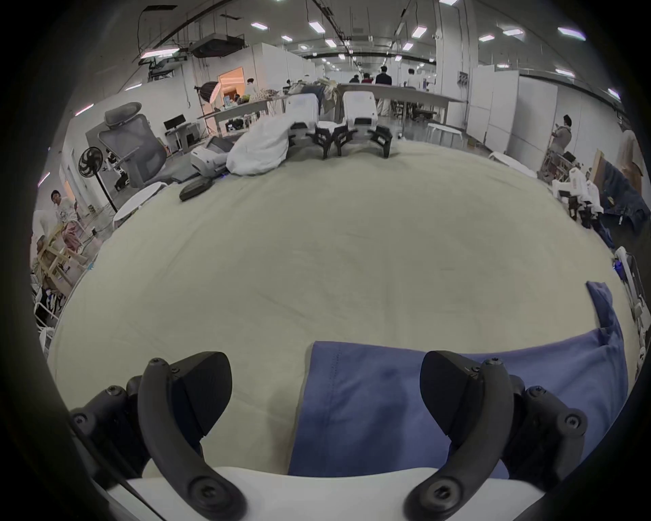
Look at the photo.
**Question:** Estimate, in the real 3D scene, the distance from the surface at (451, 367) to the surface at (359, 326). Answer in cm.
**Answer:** 8 cm.

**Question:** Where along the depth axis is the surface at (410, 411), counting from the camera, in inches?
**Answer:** 4 in.

